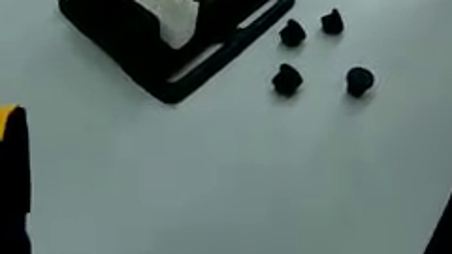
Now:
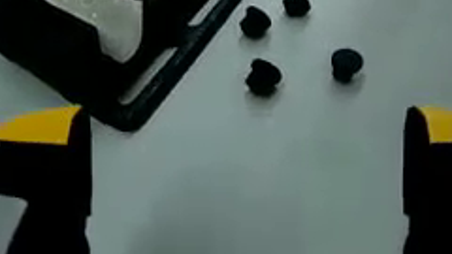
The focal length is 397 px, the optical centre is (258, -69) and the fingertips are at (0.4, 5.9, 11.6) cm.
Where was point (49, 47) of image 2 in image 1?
[118, 29]
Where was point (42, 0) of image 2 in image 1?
out of view
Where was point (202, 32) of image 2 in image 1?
[247, 34]
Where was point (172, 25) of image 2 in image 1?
[223, 25]
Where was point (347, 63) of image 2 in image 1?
[359, 80]
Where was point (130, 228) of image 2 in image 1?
[156, 196]
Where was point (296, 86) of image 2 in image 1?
[316, 92]
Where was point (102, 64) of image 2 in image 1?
[159, 48]
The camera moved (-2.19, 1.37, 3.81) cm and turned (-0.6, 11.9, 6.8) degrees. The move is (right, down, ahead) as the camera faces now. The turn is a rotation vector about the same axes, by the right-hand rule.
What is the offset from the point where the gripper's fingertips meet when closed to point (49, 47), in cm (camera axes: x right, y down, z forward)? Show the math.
In image 1: (118, 29)
Lens distortion: too large to triangulate
Estimated depth ≈ 16.7 cm
Right of the camera ≈ -10.1 cm
Down from the camera ≈ 5.6 cm
From the fingertips = (right, down, depth) − fingertips = (-10.1, 5.6, 16.7) − (0.4, 5.9, 11.6) = (-10.5, -0.3, 5.1) cm
Between the fingers? no
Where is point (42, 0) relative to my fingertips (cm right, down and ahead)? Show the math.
In image 1: out of view, so can't triangulate
Estimated depth ≈ 18.7 cm
Right of the camera ≈ -11.5 cm
Down from the camera ≈ 3.7 cm
From the fingertips = (right, down, depth) − fingertips = (-11.5, 3.7, 18.7) − (0.4, 5.9, 11.6) = (-11.9, -2.2, 7.1) cm
Between the fingers? no
